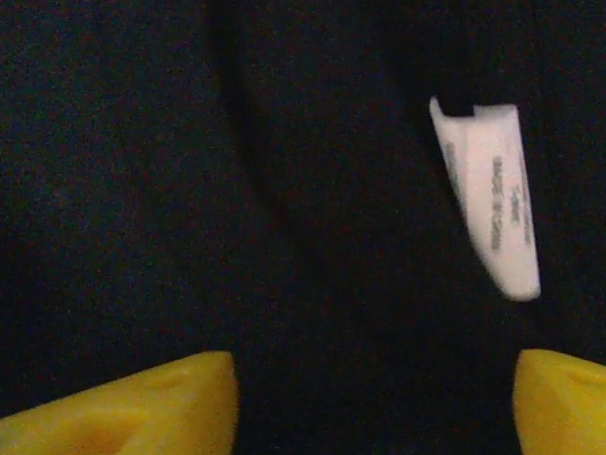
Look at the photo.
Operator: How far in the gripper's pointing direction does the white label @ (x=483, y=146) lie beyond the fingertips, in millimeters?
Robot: 16
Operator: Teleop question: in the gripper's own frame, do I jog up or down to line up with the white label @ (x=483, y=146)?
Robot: up
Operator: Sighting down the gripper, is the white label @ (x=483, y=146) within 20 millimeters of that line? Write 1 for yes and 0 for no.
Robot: 0
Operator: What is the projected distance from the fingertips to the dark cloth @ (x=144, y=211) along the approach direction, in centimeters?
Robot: 1.7
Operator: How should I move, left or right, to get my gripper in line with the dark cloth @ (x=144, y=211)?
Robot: left
